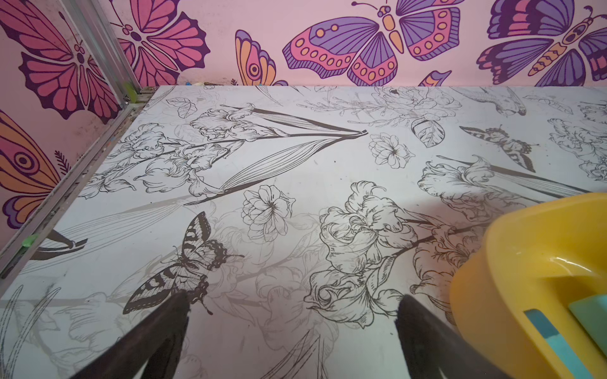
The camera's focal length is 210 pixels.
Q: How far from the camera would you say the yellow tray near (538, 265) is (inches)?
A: Maybe 7.1in.
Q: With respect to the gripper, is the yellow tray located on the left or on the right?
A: I'd say right.
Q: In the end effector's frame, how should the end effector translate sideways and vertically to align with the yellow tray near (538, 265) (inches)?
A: You'd move 8.1in to the right and 2.0in down.
